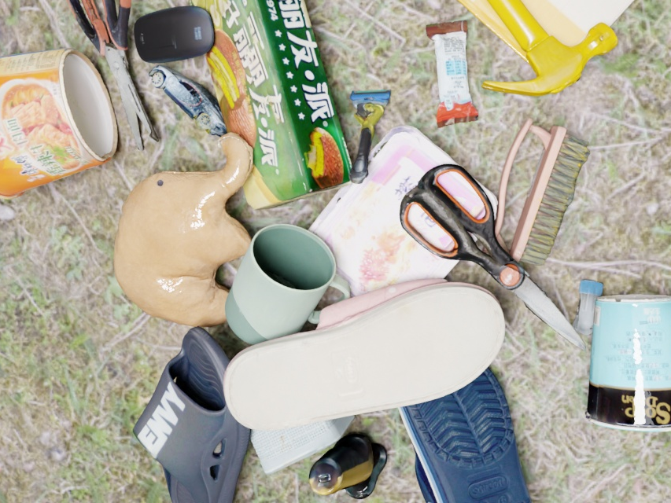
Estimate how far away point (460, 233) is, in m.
0.677
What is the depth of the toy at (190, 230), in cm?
73.6
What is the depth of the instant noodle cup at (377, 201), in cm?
74.1
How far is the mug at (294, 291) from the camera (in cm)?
71.1
